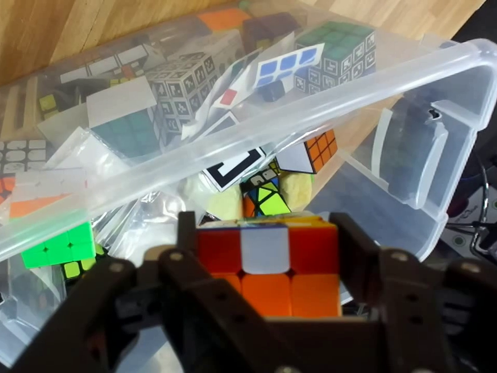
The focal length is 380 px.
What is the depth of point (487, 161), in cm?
258.3
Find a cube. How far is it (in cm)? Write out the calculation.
Pixel: (304, 157)
Opposite edges: (279, 168), (337, 146)
Apparent size = √((337 − 279)² + (168 − 146)²) = 62 px
Real size ≈ 7.5 cm
Distance = focal length × real size / apparent size = 380 × 7.5 / 62 = 46.0 cm
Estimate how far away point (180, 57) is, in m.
0.370
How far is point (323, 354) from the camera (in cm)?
8.4
